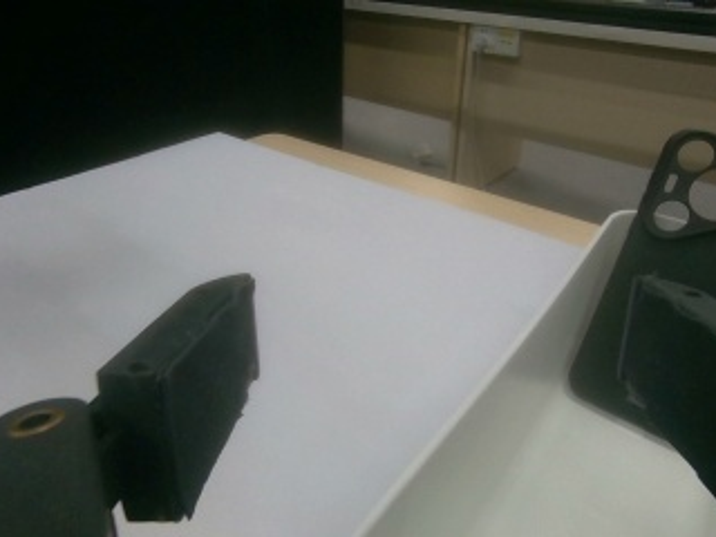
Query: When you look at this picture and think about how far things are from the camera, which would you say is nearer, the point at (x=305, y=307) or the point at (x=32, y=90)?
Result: point at (x=305, y=307)
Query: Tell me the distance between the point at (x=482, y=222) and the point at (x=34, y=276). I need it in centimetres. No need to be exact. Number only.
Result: 38
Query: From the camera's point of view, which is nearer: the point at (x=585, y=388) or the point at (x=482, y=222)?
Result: point at (x=585, y=388)
